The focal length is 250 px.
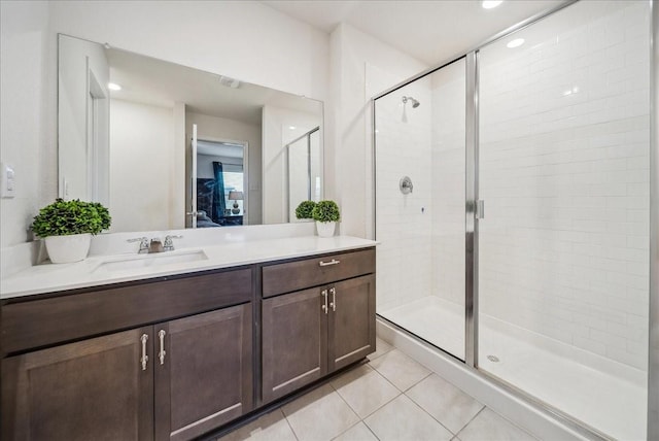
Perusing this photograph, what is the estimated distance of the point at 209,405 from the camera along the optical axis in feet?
3.80

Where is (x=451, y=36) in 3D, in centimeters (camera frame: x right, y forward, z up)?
(112, 230, 168)

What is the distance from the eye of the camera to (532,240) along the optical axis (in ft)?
6.72

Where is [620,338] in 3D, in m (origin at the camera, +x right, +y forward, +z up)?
(1.90, 1.64, -0.77)

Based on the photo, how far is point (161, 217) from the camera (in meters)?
1.58

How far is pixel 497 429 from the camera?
1.30 m

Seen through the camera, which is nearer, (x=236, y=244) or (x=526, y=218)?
(x=236, y=244)

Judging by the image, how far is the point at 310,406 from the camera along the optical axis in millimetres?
1448

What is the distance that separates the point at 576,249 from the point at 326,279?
1.85m

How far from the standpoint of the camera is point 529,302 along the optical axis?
81.3 inches

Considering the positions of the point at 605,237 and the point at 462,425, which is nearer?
the point at 462,425

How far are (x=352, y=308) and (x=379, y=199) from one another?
1.15m

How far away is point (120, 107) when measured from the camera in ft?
4.83

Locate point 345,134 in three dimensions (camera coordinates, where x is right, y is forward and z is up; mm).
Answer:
(140, 2209, 756)

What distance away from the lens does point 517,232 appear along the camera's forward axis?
2.12 meters

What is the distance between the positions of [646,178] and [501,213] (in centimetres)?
79

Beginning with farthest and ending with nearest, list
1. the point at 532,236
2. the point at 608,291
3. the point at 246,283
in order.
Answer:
the point at 532,236 > the point at 608,291 > the point at 246,283

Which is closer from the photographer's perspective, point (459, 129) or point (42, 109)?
point (42, 109)

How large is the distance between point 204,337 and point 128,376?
28cm

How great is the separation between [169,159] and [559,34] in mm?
2890

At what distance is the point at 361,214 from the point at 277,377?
143 cm

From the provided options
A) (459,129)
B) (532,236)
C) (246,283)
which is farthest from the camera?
(459,129)

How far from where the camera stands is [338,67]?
7.14 ft
